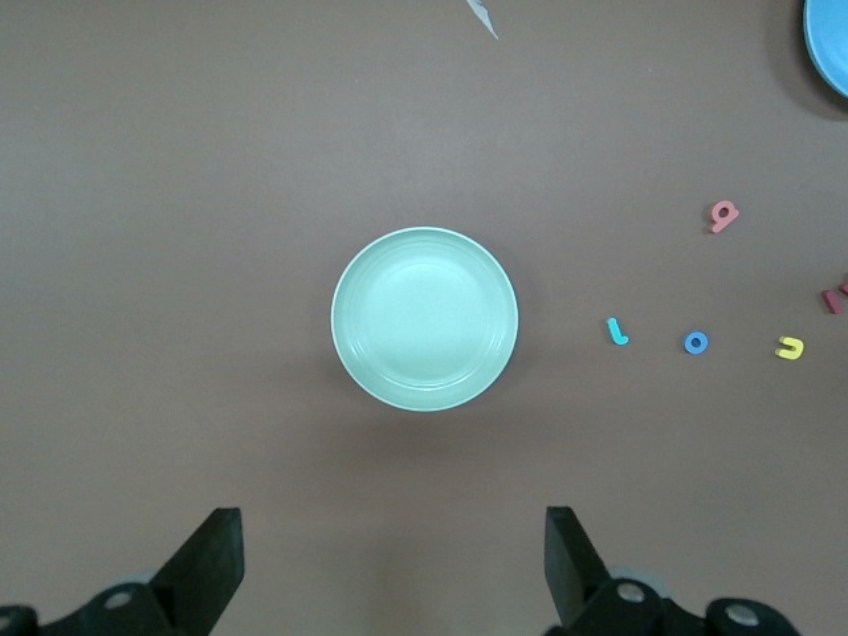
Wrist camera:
### How far do I shift left or right to line up with the green plate near 425,308?
Right: 0.007m

### how far is the green plate near 425,308 in front of gripper along the direction its pointing
About 0.404m

### Is the green plate near 425,308 higher or lower than the gripper's aim point in the wrist camera, and by what distance?
Up: 0.044m

